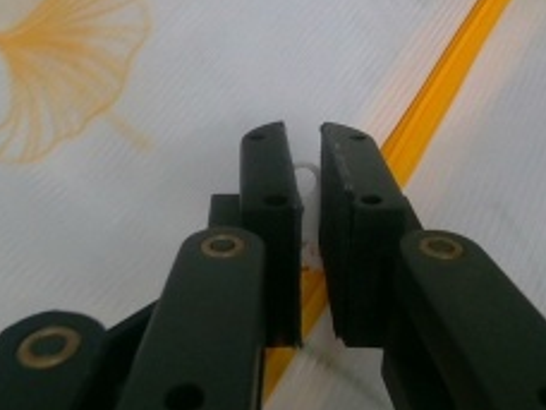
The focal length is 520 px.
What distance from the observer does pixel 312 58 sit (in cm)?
13.0

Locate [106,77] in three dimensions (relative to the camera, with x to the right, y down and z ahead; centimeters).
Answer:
(-4.0, -3.1, 12.4)

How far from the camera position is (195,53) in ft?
0.417

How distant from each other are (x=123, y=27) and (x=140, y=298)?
2.59 inches

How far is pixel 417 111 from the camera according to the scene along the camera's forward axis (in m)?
0.128

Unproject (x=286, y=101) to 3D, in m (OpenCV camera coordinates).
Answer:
(0.003, -0.025, 0.127)

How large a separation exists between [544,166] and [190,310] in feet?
0.340

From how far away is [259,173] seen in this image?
0.087 meters

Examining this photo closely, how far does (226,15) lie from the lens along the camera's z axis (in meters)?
0.130

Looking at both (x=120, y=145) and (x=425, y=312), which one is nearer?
(x=425, y=312)

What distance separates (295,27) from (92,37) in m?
0.051

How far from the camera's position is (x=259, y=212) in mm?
79

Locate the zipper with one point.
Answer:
(460, 51)

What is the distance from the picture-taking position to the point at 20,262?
0.113 m

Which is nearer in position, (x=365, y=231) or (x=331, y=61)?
(x=365, y=231)

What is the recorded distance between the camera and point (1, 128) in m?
0.118

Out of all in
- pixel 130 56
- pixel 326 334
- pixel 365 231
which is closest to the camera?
pixel 365 231

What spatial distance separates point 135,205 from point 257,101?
1.50 inches
